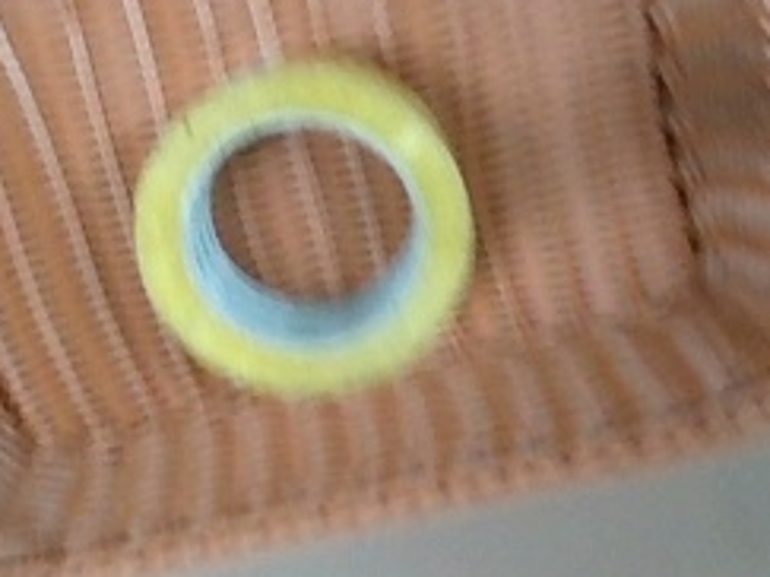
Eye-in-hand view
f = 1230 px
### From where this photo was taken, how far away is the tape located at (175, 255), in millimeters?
Close to 413 millimeters.

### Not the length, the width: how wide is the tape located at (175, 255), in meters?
Somewhere near 0.113 meters.

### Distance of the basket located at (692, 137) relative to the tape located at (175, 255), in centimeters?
18.9 centimeters or so.

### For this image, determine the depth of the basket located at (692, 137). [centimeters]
Around 44.9 centimeters.

